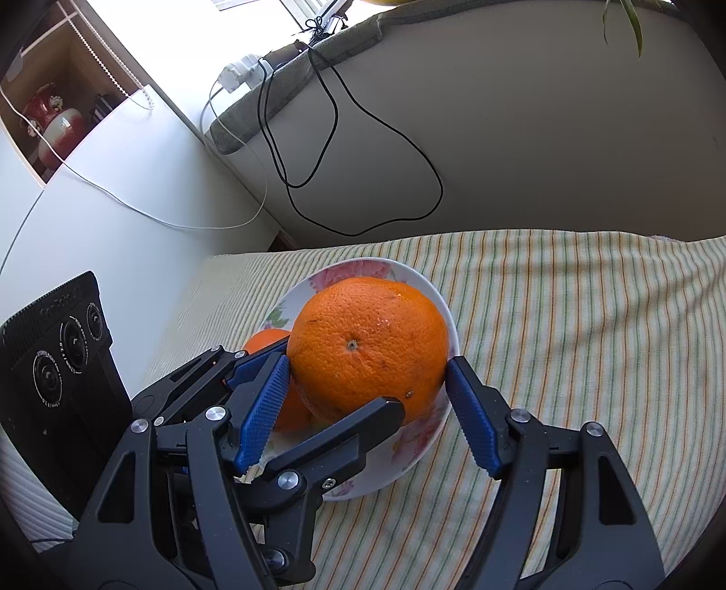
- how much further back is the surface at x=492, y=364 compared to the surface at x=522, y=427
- 9.2 cm
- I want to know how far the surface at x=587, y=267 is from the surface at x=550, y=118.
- 22.8 cm
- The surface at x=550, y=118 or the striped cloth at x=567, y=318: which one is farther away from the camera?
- the surface at x=550, y=118
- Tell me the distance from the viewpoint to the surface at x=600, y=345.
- 12.2 cm
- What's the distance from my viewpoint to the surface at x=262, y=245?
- 64.9 cm
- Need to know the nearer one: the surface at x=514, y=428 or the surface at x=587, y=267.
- the surface at x=514, y=428
